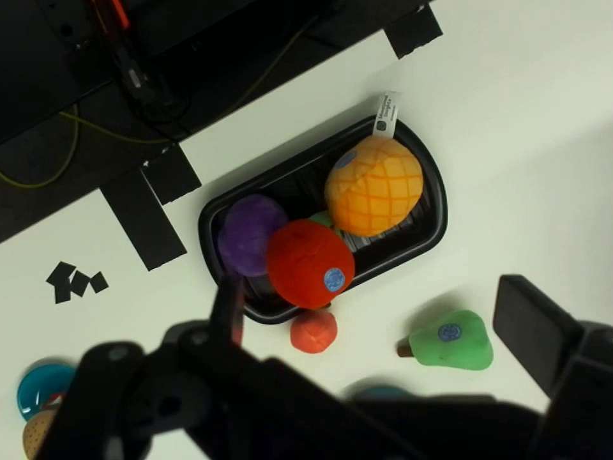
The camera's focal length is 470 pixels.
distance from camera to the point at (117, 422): 9 centimeters
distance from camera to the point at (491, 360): 52 centimeters
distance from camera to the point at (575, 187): 53 centimeters
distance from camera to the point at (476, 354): 50 centimeters
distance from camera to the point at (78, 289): 51 centimeters
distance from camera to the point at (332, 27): 122 centimeters
